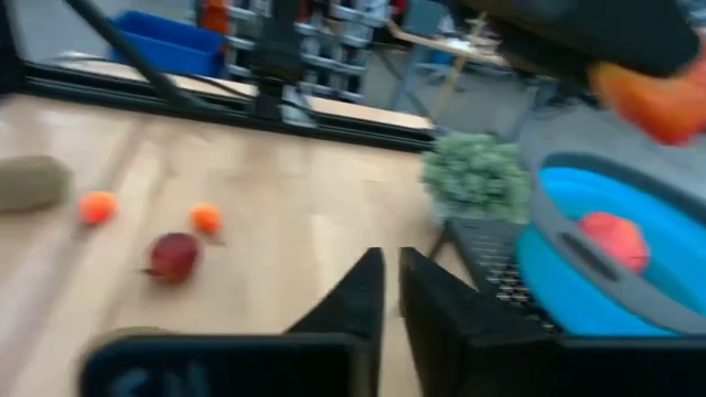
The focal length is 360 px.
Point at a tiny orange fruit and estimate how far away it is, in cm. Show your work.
Location: (99, 203)
Edges: (98, 191), (98, 224)
Apparent size = 224 - 191 = 33 px
Real size ≈ 3.5 cm
Distance = focal length * real size / apparent size = 360 * 3.5 / 33 = 38.2 cm
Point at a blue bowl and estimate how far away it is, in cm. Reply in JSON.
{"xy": [585, 192], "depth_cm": 31.8}
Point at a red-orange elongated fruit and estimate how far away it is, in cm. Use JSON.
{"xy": [660, 104], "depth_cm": 10.9}
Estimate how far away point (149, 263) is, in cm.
32.9
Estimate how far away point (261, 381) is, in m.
0.035
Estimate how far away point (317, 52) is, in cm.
215.8
